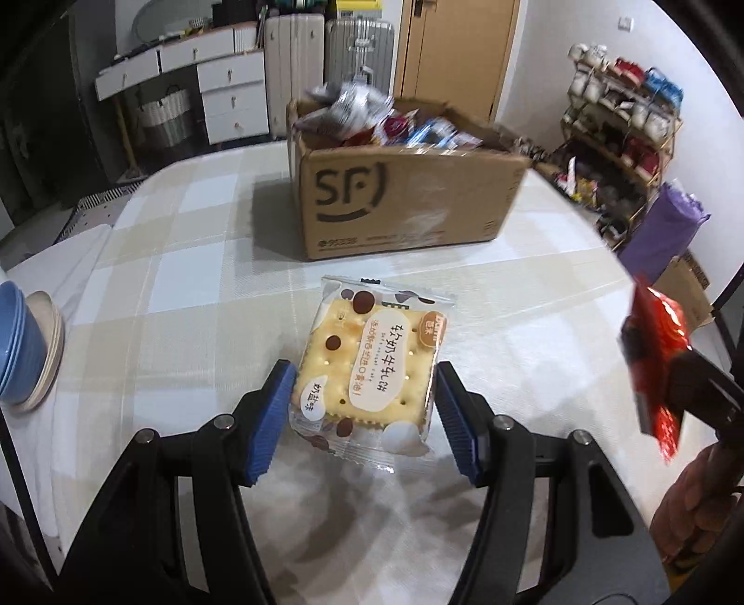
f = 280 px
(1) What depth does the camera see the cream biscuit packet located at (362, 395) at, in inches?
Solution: I'd estimate 4 inches.
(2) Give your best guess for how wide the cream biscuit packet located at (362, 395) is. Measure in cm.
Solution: 6 centimetres wide.
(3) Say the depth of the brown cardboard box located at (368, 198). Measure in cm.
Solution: I'd estimate 24 centimetres.
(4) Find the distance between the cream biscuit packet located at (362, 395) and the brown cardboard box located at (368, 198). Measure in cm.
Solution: 18 centimetres
